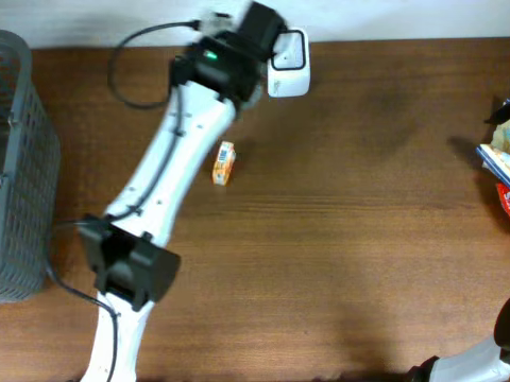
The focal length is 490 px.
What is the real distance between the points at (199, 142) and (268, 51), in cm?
17.5
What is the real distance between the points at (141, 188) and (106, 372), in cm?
27.9
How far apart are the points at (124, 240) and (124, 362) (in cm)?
17.5
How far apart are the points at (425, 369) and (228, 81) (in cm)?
51.0
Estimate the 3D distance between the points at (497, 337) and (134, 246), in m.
0.405
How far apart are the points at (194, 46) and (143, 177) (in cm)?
16.6
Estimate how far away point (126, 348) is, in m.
0.611
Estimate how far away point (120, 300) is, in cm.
57.5
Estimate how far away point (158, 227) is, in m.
0.500
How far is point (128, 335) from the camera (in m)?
0.598
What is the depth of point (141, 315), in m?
0.578
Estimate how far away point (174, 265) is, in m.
0.553
